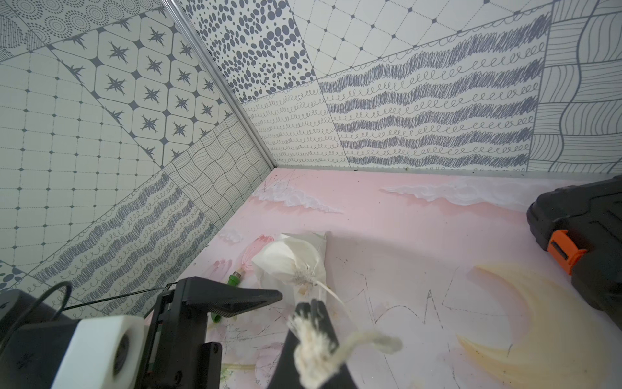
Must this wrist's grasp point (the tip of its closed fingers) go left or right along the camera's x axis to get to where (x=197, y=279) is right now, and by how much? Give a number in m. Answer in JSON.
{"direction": "left", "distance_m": 0.098}

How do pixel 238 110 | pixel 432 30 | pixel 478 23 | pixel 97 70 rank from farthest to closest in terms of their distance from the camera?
1. pixel 238 110
2. pixel 97 70
3. pixel 432 30
4. pixel 478 23

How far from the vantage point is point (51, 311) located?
130mm

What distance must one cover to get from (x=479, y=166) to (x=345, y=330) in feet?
1.437

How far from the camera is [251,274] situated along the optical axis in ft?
1.829

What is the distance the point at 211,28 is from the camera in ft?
2.153

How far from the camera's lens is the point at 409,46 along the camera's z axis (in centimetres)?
41.1

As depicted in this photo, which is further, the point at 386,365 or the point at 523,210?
the point at 523,210

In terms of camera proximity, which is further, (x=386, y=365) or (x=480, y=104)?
(x=480, y=104)

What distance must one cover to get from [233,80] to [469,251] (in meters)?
0.804

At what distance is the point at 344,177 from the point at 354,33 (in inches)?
13.66

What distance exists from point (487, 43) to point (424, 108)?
0.448 ft

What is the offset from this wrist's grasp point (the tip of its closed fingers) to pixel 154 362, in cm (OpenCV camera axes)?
(-11.3, 6.6, 6.3)

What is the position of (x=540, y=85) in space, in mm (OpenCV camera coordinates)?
(374, -155, 348)

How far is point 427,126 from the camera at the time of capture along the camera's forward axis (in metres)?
0.492

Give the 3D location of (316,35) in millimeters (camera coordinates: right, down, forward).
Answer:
(20, -326, 493)

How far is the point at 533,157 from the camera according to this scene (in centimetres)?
42.0

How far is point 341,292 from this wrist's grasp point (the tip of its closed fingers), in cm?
35.6

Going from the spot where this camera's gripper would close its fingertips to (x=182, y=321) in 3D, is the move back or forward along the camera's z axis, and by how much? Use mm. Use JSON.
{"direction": "forward", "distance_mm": 80}

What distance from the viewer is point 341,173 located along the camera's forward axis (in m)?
0.693

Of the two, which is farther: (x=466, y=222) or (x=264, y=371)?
(x=466, y=222)

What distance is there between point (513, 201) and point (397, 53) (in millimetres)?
336

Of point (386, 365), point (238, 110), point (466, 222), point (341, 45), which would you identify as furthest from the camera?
point (238, 110)

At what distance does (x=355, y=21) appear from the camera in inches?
17.01

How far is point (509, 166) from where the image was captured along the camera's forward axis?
45.4cm

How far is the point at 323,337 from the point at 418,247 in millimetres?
403

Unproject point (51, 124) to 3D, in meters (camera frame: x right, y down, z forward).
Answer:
(-0.601, -0.142, 0.508)
